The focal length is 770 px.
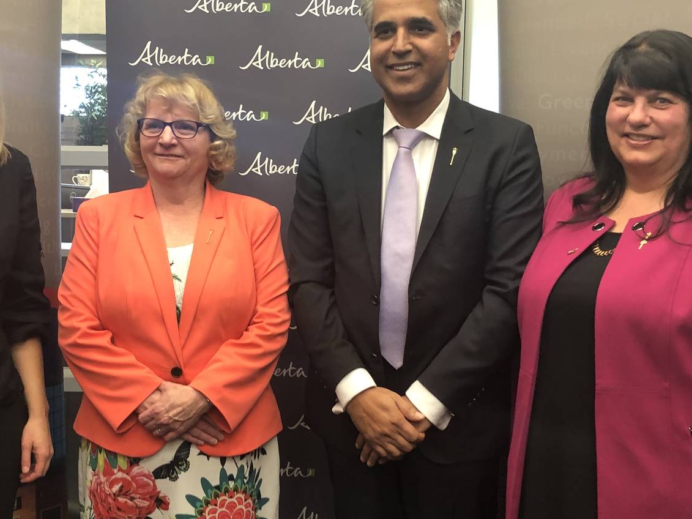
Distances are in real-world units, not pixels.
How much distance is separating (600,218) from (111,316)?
3.64 feet

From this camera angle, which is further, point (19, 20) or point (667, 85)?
point (19, 20)

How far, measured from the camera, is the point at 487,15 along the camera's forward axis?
258cm

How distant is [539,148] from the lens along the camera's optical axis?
2.18 meters

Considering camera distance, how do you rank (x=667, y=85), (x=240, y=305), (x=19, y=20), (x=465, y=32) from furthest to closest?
(x=465, y=32), (x=19, y=20), (x=240, y=305), (x=667, y=85)

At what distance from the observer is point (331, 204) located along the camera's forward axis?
187cm

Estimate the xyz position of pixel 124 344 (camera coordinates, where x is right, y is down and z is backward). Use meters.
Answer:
(-0.52, 0.20, -1.80)

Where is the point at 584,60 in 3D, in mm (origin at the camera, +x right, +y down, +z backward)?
(636, -531, -2122)

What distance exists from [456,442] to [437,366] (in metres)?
0.19

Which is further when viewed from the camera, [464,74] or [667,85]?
[464,74]

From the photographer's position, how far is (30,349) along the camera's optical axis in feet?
6.07

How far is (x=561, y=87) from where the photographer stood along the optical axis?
7.06 feet

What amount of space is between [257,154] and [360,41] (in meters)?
0.46

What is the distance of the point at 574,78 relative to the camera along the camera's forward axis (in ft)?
7.01

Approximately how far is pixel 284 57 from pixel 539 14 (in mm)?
747

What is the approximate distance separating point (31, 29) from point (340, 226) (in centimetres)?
110

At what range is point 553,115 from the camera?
7.10 ft

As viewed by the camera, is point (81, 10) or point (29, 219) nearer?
point (29, 219)

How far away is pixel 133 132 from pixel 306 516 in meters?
1.30

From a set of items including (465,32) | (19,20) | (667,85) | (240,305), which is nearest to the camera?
(667,85)

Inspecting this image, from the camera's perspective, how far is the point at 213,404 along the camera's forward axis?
175 centimetres

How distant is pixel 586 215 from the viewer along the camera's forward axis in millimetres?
1646

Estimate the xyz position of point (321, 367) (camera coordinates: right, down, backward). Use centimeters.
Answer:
(-6, 25, -181)
